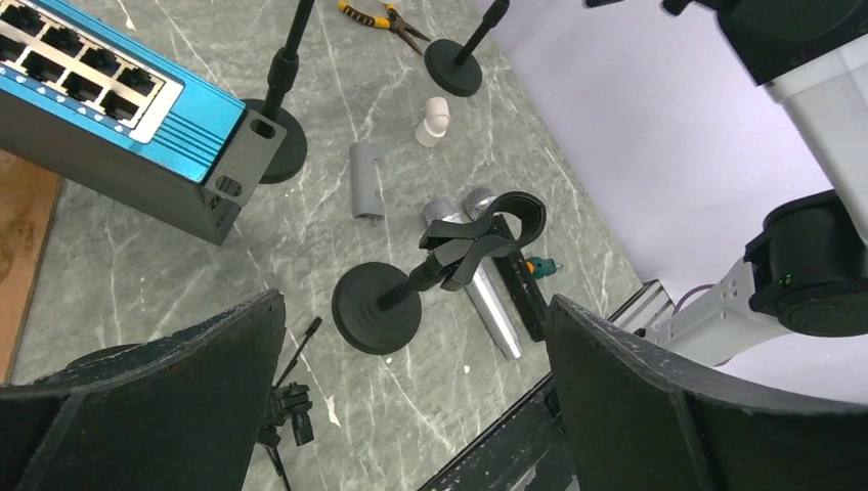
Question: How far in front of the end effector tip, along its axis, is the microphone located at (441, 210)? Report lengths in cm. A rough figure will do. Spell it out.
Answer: Thirty-two centimetres.

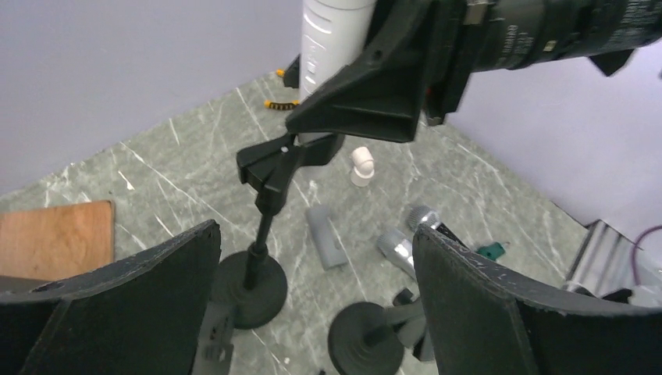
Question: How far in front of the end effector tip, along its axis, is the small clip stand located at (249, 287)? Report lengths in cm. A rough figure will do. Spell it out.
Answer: Ten centimetres.

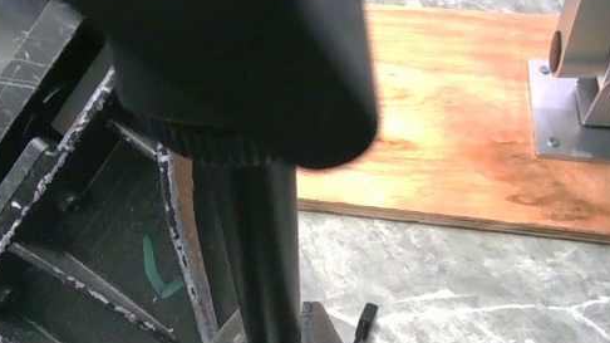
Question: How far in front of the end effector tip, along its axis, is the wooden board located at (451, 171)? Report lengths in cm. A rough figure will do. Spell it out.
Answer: Twenty centimetres.

